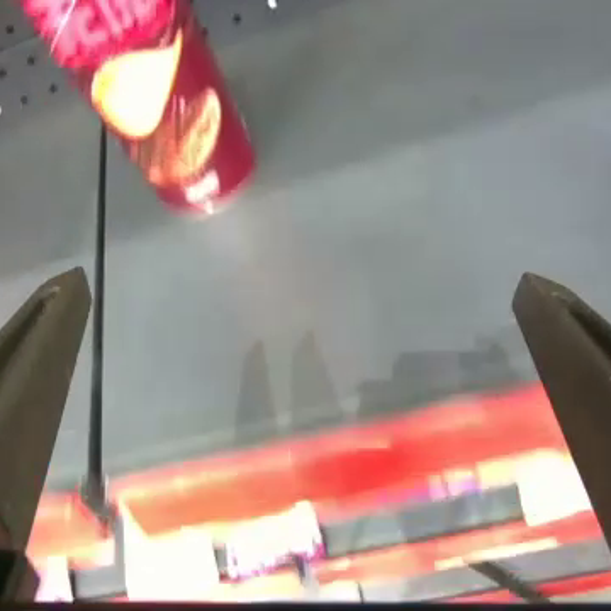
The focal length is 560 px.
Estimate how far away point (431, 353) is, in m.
0.235
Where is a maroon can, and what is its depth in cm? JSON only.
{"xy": [126, 43], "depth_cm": 23.7}
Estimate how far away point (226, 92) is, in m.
0.286
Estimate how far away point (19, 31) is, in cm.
38.4
